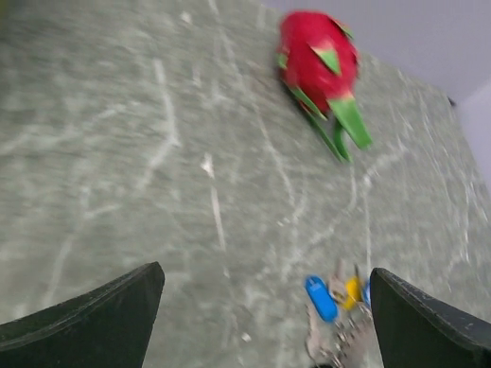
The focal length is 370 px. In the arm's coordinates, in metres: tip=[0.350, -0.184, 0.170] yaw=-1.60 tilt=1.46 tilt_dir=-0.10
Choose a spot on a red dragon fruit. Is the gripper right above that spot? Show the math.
Red dragon fruit: pixel (316, 51)
Spot straight below the gripper: (147, 349)
Offset right in the picture ≈ 0.094 m
Offset up in the picture ≈ 0.317 m
Picture right, in the arm's axes = (cos(yaw), sin(yaw)) = (cos(-1.60), sin(-1.60)) = (-0.029, -1.000)
Picture up, in the arm's axes = (-sin(yaw), cos(yaw)) = (1.000, -0.029)
Move = offset right × picture right + offset up × picture up = 0.094 × (-0.029, -1.000) + 0.317 × (1.000, -0.029) = (0.314, -0.103) m
New position = tip + move = (0.350, -0.184) + (0.314, -0.103) = (0.664, -0.287) m
Length of the move = √(0.314² + (-0.103)²) = 0.330 m
Lined up (within 0.02 m)? 0.330 ≥ 0.02, so no
